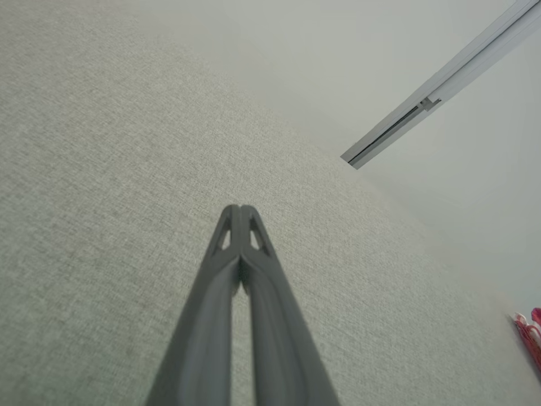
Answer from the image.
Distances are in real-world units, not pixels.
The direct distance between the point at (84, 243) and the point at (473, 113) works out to 0.802 m.
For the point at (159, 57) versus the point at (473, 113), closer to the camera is the point at (159, 57).
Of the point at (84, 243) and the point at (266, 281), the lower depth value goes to the point at (266, 281).
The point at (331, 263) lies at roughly 0.239 m from the camera.
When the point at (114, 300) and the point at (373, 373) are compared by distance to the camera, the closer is the point at (114, 300).
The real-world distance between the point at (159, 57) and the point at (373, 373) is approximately 0.344 m.
